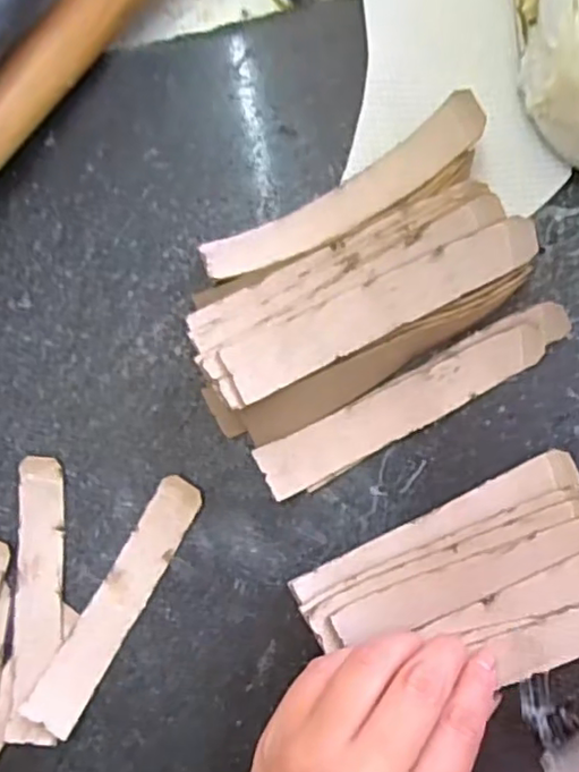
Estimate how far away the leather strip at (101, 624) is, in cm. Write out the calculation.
Edges: (190, 483), (41, 726)
True size ~ 11.7 cm
Size in pixels = sqrt((190 - 41)**2 + (726 - 483)**2) = 285 px
Focal length ~ 700 px
Depth = focal length * true size / size in pixels = 700 * 11.7 / 285 = 28.7 cm
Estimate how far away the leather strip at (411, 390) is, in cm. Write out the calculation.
Edges: (266, 479), (569, 320)
True size ~ 13.3 cm
Size in pixels = sqrt((569 - 266)**2 + (479 - 320)**2) = 342 px
Depth = focal length * true size / size in pixels = 700 * 13.3 / 342 = 27.2 cm
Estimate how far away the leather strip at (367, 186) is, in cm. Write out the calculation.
Edges: (210, 278), (483, 113)
True size ~ 11.9 cm
Size in pixels = sqrt((483 - 210)**2 + (278 - 113)**2) = 319 px
Depth = focal length * true size / size in pixels = 700 * 11.9 / 319 = 26.1 cm
